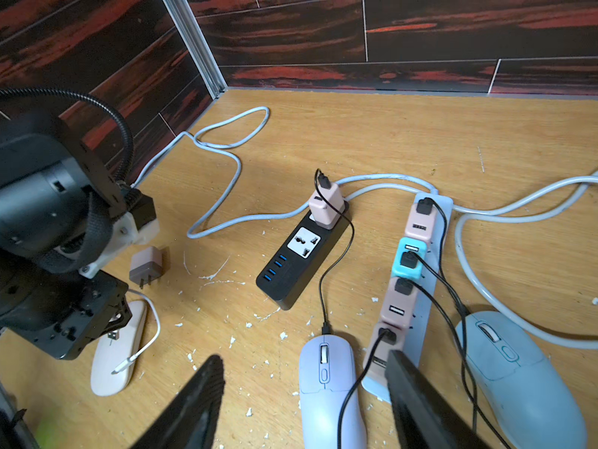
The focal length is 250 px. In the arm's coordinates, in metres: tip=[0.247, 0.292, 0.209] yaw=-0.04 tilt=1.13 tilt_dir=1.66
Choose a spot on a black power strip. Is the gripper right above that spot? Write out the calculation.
Black power strip: at (285, 280)
Spot straight below the gripper: (353, 403)
Gap right in the picture ≈ -0.068 m
Gap up in the picture ≈ 0.118 m
Picture right, in the arm's axes = (cos(yaw), sin(yaw)) = (cos(-0.04), sin(-0.04)) = (0.999, -0.040)
Picture up, in the arm's axes = (-sin(yaw), cos(yaw)) = (0.040, 0.999)
Move = gap right × picture right + gap up × picture up = -0.068 × (0.999, -0.040) + 0.118 × (0.040, 0.999) = (-0.063, 0.121) m
New position = tip + move = (0.247, 0.292) + (-0.063, 0.121) = (0.184, 0.413) m
Distance to move = √((-0.063)² + 0.121²) = 0.136 m
Lined up (within 0.02 m)? 0.136 ≥ 0.02, so no
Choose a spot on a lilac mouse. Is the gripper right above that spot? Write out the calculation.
Lilac mouse: at (327, 381)
Spot straight below the gripper: (353, 403)
Gap right in the picture ≈ -0.022 m
Gap up in the picture ≈ 0.016 m
Picture right, in the arm's axes = (cos(yaw), sin(yaw)) = (cos(-0.04), sin(-0.04)) = (0.999, -0.040)
Picture up, in the arm's axes = (-sin(yaw), cos(yaw)) = (0.040, 0.999)
Move = gap right × picture right + gap up × picture up = -0.022 × (0.999, -0.040) + 0.016 × (0.040, 0.999) = (-0.021, 0.017) m
New position = tip + move = (0.247, 0.292) + (-0.021, 0.017) = (0.226, 0.309) m
Distance to move = √((-0.021)² + 0.017²) = 0.027 m
Lined up (within 0.02 m)? 0.027 ≥ 0.02, so no
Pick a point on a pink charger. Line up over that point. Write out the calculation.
Pink charger: at (145, 265)
Spot straight below the gripper: (353, 403)
Gap right in the picture ≈ -0.298 m
Gap up in the picture ≈ 0.167 m
Picture right, in the arm's axes = (cos(yaw), sin(yaw)) = (cos(-0.04), sin(-0.04)) = (0.999, -0.040)
Picture up, in the arm's axes = (-sin(yaw), cos(yaw)) = (0.040, 0.999)
Move = gap right × picture right + gap up × picture up = -0.298 × (0.999, -0.040) + 0.167 × (0.040, 0.999) = (-0.291, 0.179) m
New position = tip + move = (0.247, 0.292) + (-0.291, 0.179) = (-0.044, 0.471) m
Distance to move = √((-0.291)² + 0.179²) = 0.342 m
Lined up before moving (within 0.02 m)? 0.342 ≥ 0.02, so no
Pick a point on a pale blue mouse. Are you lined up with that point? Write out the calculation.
Pale blue mouse: at (517, 373)
Spot straight below the gripper: (353, 403)
Gap right in the picture ≈ 0.135 m
Gap up in the picture ≈ 0.018 m
Picture right, in the arm's axes = (cos(yaw), sin(yaw)) = (cos(-0.04), sin(-0.04)) = (0.999, -0.040)
Picture up, in the arm's axes = (-sin(yaw), cos(yaw)) = (0.040, 0.999)
Move = gap right × picture right + gap up × picture up = 0.135 × (0.999, -0.040) + 0.018 × (0.040, 0.999) = (0.136, 0.013) m
New position = tip + move = (0.247, 0.292) + (0.136, 0.013) = (0.383, 0.305) m
Distance to move = √(0.136² + 0.013²) = 0.137 m
Lined up (within 0.02 m)? 0.137 ≥ 0.02, so no
